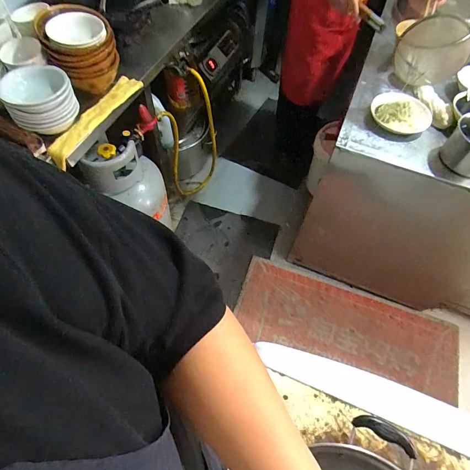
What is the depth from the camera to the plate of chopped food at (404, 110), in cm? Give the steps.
Edges: (370, 104), (431, 124)
Actual span across the line of sight ~ 18.5 cm
Span in the image = sqrt((431 - 370)**2 + (124 - 104)**2) = 64 px
Focal length ~ 320 px
Depth = focal length * actual span / span in the image = 320 * 18.5 / 64 = 92.5 cm
